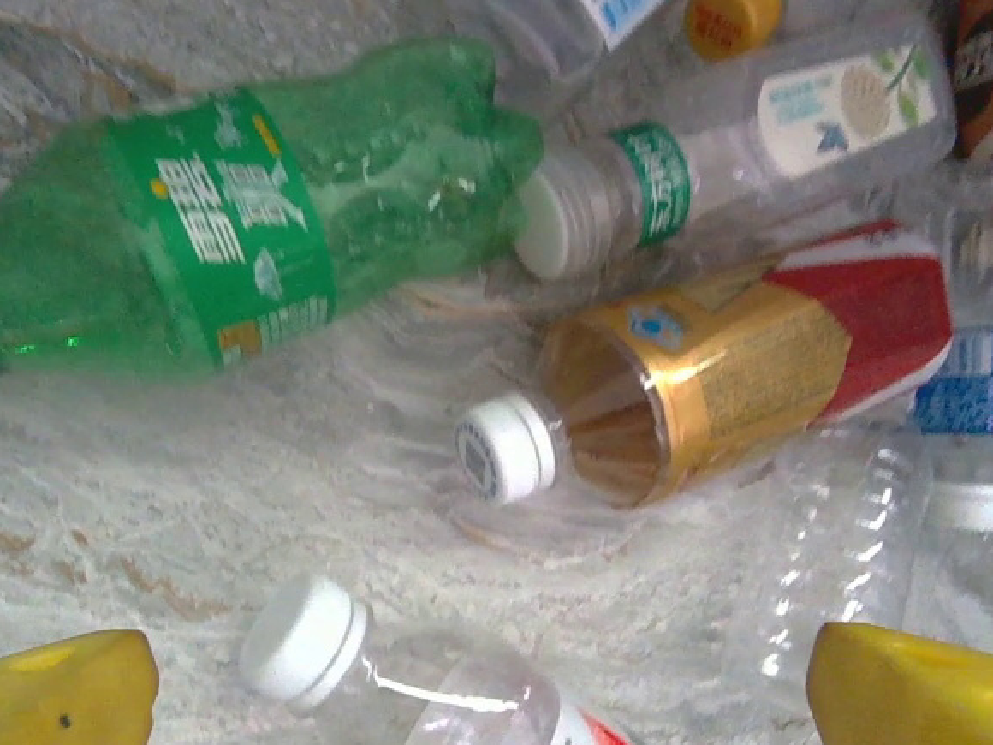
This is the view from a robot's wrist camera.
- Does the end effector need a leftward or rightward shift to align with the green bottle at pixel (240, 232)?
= left
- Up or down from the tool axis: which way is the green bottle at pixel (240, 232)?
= up
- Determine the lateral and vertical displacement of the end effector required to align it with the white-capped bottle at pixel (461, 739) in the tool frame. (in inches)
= left 0.2, down 3.3
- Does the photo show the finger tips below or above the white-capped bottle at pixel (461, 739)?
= above
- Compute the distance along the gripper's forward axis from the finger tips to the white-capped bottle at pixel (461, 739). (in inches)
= 2.1
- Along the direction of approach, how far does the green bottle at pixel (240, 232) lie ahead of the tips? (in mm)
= 70
